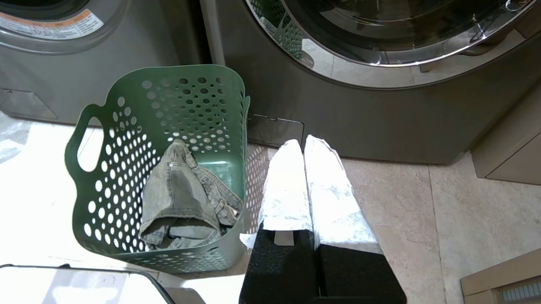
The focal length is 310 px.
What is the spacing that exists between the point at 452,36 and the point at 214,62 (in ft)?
1.53

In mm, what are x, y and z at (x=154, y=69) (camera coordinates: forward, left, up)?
(650, 242, 172)

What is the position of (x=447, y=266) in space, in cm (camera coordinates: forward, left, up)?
(71.1, -42.3, -27.2)

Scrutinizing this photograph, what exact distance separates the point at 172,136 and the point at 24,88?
0.45 meters

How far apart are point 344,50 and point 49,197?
2.687 ft

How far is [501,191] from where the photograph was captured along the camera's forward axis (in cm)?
80.1

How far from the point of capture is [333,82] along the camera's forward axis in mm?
633

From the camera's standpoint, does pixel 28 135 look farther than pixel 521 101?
Yes

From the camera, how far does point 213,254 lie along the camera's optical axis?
51.8 cm

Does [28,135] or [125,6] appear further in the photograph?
[28,135]

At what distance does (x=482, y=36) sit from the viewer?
0.49 meters

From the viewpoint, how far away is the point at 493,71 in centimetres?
55.3

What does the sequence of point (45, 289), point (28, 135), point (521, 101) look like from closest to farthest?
point (45, 289) → point (521, 101) → point (28, 135)

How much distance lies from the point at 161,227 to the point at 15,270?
0.25 metres

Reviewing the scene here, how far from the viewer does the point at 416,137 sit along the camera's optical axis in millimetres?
745

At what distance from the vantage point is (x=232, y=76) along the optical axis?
0.64m

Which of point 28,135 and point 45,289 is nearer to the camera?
point 45,289

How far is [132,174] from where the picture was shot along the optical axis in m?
0.65

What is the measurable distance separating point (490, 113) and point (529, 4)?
25.9 centimetres

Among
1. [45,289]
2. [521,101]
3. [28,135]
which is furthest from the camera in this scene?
[28,135]

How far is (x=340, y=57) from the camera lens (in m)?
0.57

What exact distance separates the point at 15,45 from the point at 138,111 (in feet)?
1.12

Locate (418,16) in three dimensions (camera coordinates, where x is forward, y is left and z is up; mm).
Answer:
(505, -245, 225)
